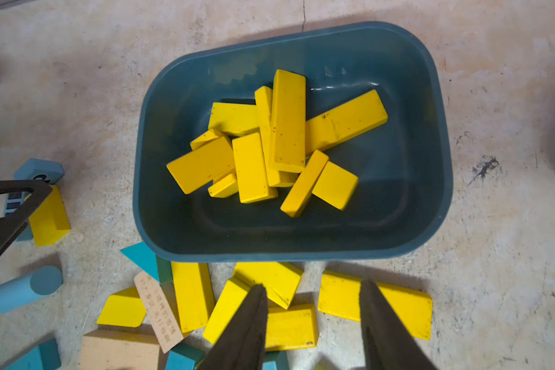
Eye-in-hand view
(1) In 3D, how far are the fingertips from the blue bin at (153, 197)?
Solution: 179 millimetres.
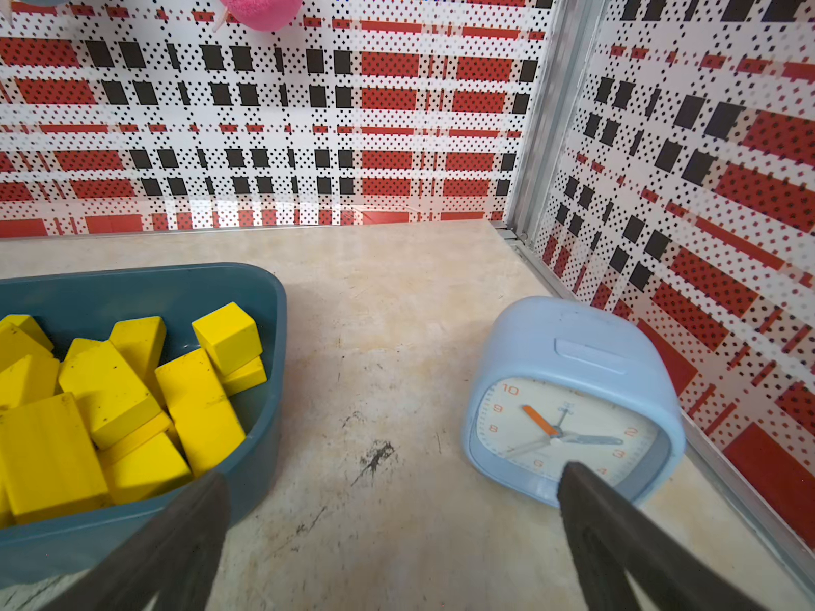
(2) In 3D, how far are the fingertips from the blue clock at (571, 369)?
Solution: 98 millimetres.
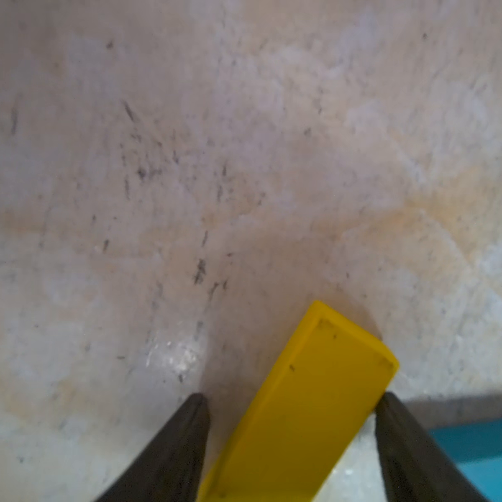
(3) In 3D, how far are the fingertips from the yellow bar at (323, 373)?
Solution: 20 millimetres.
